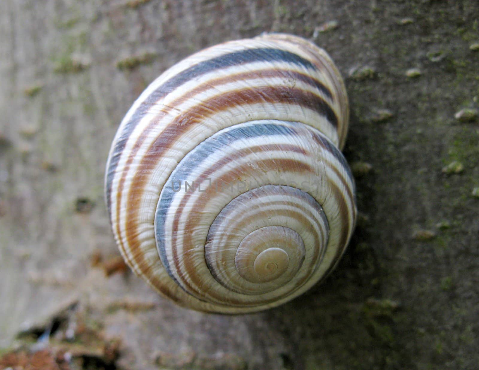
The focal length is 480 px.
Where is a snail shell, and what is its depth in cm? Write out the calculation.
Position in the image: (236, 176)
Endpoints: (186, 306), (287, 36)
Apparent span = √((287 - 186)² + (306 - 36)²) = 288 px
Physical span ≈ 2.1 cm
Depth = focal length · physical span / apparent span = 480 · 2.1 / 288 = 3.5 cm
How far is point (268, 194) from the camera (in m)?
0.034
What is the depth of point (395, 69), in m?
0.040
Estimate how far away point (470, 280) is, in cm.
4.0
